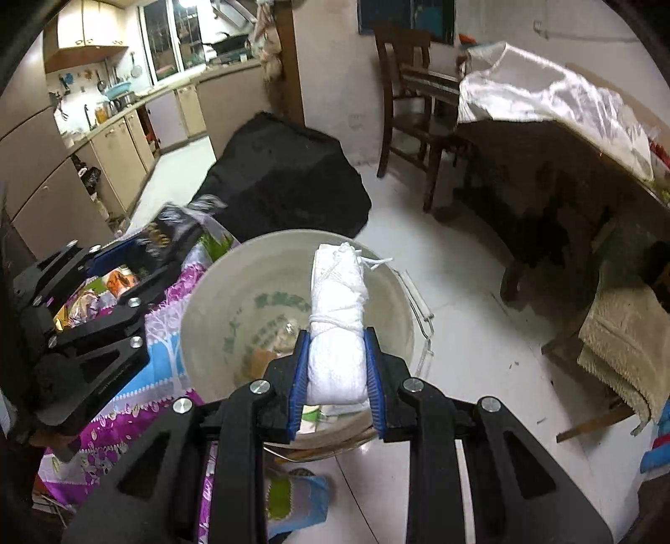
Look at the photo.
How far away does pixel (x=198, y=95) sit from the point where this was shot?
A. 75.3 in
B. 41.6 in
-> B
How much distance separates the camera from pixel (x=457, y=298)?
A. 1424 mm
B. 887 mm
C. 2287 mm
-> B
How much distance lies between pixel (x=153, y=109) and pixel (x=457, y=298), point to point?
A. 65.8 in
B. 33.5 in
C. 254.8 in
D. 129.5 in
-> D
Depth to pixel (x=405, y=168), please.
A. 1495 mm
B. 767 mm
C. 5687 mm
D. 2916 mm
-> A
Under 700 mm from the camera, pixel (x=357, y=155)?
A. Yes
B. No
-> B
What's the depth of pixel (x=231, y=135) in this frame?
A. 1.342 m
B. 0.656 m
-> A
